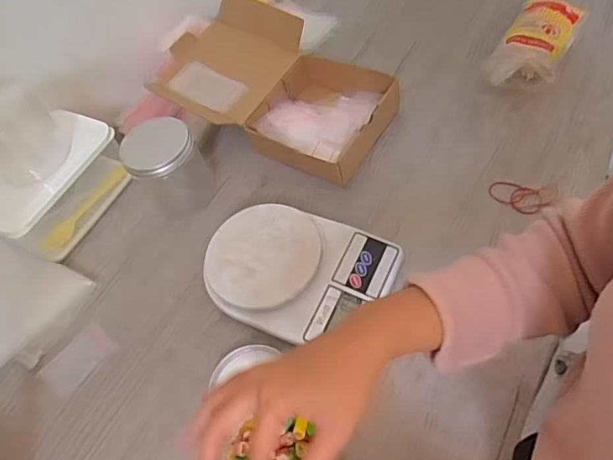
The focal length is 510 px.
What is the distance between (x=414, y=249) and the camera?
22.86 inches

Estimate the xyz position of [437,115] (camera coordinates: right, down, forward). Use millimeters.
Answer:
(180, -158, 685)

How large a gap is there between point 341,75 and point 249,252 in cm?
30.7

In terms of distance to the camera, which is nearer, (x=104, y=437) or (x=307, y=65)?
(x=104, y=437)

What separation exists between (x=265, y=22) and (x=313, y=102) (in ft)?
0.453

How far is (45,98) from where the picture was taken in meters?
0.683

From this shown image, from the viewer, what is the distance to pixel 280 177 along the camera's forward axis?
26.81 inches

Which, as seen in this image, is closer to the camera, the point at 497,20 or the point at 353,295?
the point at 353,295

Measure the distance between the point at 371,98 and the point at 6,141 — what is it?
1.561 ft

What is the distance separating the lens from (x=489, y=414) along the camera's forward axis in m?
0.479

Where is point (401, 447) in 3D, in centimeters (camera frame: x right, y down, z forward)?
(8.8, 20.0, 47.8)

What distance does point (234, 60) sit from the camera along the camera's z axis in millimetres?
779

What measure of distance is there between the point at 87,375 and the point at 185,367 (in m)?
0.118

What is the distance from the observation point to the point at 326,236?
0.588 m

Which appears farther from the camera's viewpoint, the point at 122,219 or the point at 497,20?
the point at 497,20

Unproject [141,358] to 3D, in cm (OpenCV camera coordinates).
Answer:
(-18.8, 14.6, 58.5)

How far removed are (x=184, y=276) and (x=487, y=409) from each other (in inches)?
14.43

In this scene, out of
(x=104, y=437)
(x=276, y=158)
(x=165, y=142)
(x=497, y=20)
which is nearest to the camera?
(x=104, y=437)

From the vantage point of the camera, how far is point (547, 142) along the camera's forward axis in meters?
0.637

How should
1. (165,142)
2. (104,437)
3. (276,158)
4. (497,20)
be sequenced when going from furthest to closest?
1. (497,20)
2. (276,158)
3. (165,142)
4. (104,437)

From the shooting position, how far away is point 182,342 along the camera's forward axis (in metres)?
0.585

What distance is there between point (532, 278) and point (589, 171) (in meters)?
0.322

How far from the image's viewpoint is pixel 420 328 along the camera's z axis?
0.338 meters
